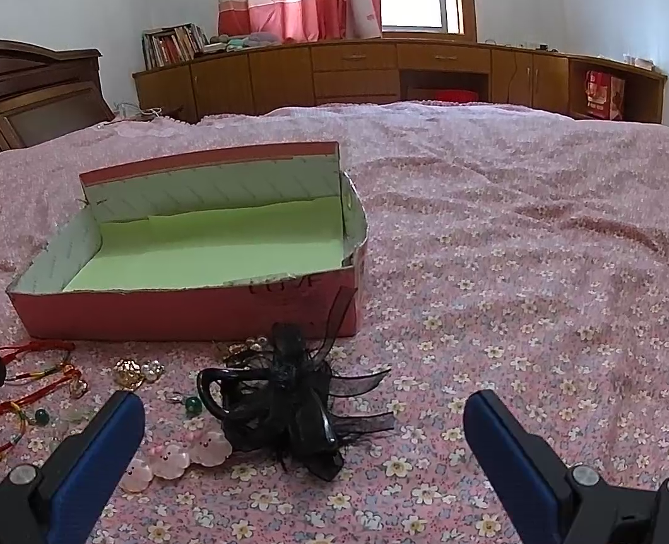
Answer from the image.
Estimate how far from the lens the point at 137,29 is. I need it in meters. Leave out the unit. 1.990
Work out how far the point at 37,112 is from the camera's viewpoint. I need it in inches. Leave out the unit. 43.7
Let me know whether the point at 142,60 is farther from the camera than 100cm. Yes
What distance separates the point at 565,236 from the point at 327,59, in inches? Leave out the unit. 83.2
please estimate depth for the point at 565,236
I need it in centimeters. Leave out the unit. 33.4
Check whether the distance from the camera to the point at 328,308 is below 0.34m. Yes
